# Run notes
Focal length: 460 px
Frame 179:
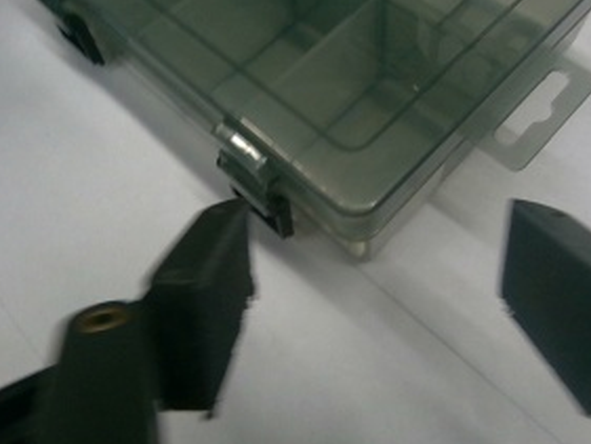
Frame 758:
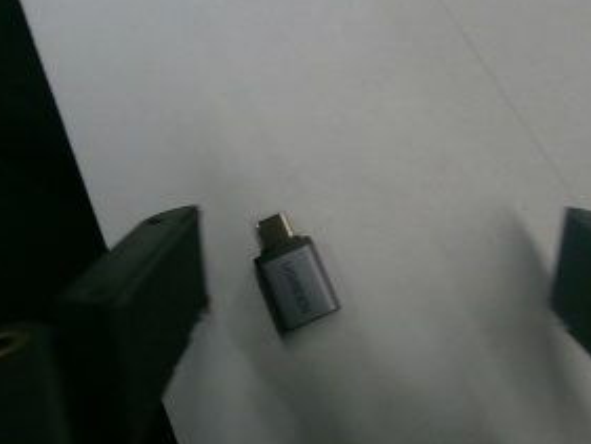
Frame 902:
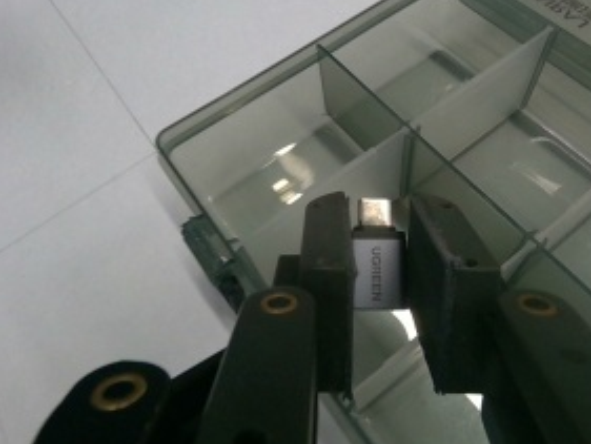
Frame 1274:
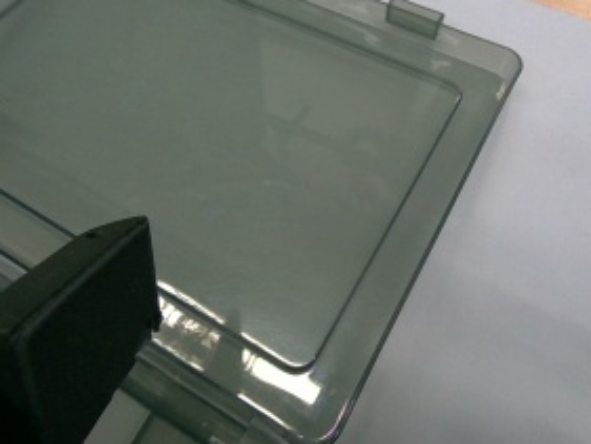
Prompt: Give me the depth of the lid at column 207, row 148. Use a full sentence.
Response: The lid at column 207, row 148 sits 16.6 cm from the camera.

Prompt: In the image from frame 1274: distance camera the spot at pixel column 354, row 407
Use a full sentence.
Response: The scene depth at the spot at pixel column 354, row 407 is 13.3 cm.

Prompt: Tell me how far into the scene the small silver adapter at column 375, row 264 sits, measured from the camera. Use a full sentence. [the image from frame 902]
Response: The distance between the camera and the small silver adapter at column 375, row 264 comes out to 9.6 cm.

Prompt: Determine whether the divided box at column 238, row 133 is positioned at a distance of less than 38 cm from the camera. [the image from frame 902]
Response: yes

